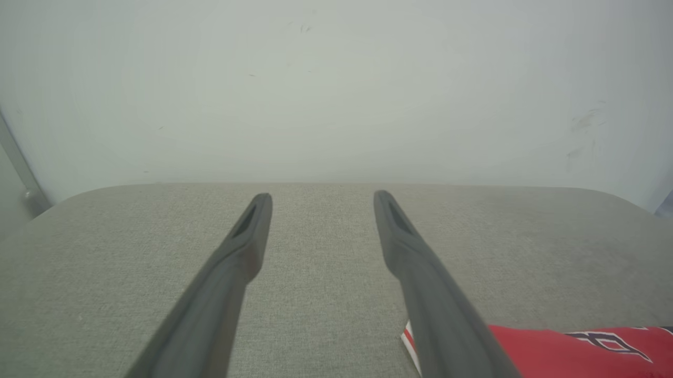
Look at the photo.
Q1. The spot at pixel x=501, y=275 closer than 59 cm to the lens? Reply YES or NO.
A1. YES

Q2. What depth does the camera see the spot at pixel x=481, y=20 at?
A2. Estimated at 52.5 cm.

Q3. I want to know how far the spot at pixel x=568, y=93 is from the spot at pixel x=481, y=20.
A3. That's roughly 31.2 cm.

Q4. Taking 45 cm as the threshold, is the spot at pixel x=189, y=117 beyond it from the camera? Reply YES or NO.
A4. YES

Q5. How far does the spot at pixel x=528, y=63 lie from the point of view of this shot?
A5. 57.5 cm or so.

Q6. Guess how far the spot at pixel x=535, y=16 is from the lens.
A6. 53.0 cm, roughly.

